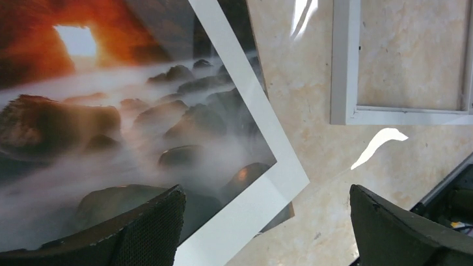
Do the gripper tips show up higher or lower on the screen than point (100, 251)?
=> Higher.
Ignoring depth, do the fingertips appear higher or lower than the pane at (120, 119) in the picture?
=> Lower.
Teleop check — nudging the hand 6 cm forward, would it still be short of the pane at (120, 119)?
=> Yes.
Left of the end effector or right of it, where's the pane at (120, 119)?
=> left
